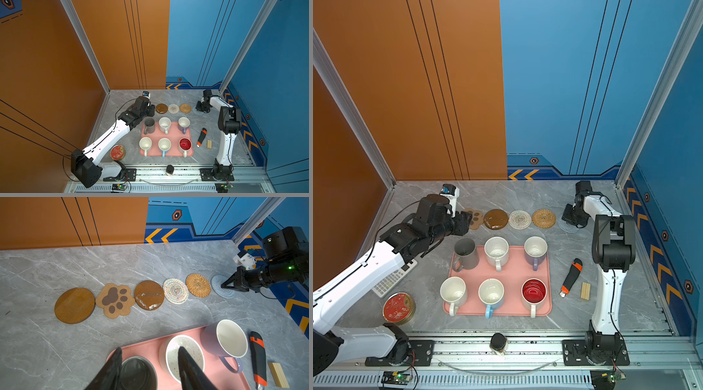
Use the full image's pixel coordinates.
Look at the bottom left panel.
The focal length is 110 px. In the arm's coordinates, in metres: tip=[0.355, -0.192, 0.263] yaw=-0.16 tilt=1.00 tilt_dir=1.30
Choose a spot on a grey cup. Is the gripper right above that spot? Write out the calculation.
Grey cup: at (139, 372)
Spot straight below the gripper: (137, 356)
Error right in the picture ≈ 0.014 m
Error up in the picture ≈ -0.032 m
Picture right, in the arm's axes = (cos(yaw), sin(yaw)) = (cos(-0.16), sin(-0.16)) = (0.987, -0.159)
Picture up, in the arm's axes = (-sin(yaw), cos(yaw)) = (0.159, 0.987)
Move = error right * picture right + error up * picture up = 0.014 * (0.987, -0.159) + (-0.032) * (0.159, 0.987) = (0.009, -0.034) m
New position = tip + move = (0.355, -0.192) + (0.009, -0.034) = (0.364, -0.226) m
Length of the move = sqrt(0.009^2 + (-0.034)^2) = 0.035 m
Lined up (within 0.02 m)? 0.035 >= 0.02, so no
